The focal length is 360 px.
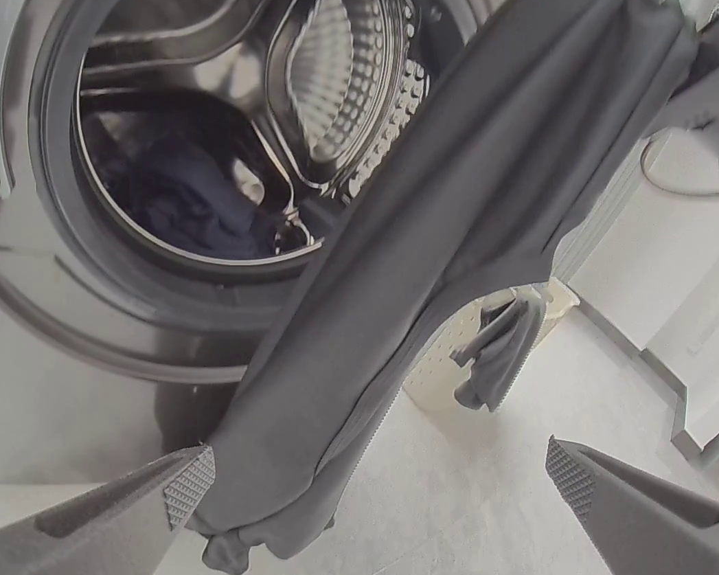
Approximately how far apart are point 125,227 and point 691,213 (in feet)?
8.346

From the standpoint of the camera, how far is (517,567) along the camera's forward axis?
0.518 meters

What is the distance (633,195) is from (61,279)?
8.442 ft

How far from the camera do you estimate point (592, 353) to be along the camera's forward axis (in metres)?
1.608

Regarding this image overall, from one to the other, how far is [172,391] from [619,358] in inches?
88.24

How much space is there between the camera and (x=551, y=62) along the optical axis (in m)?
0.111

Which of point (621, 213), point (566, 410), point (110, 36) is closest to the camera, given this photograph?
point (110, 36)

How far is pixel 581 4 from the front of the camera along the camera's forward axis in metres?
0.102

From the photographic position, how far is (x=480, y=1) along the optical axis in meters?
0.199

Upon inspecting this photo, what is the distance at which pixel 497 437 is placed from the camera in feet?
2.603

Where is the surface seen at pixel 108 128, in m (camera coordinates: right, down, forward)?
(-0.326, -0.201, 0.380)

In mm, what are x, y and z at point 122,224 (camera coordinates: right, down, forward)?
(-191, -49, 255)

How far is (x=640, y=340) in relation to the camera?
1.860m

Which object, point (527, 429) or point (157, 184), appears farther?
point (527, 429)

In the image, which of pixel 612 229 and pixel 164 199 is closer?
pixel 164 199

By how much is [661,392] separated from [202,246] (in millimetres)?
2471

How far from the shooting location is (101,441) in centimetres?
32.1

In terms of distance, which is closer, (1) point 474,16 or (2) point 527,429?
(1) point 474,16

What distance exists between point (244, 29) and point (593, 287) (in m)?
2.422

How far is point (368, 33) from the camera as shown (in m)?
0.437

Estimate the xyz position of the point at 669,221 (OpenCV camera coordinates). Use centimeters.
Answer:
(186.1, -37.8, 168.1)

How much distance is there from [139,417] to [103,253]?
201mm

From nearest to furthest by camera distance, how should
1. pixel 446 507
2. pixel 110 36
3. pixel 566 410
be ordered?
1. pixel 110 36
2. pixel 446 507
3. pixel 566 410
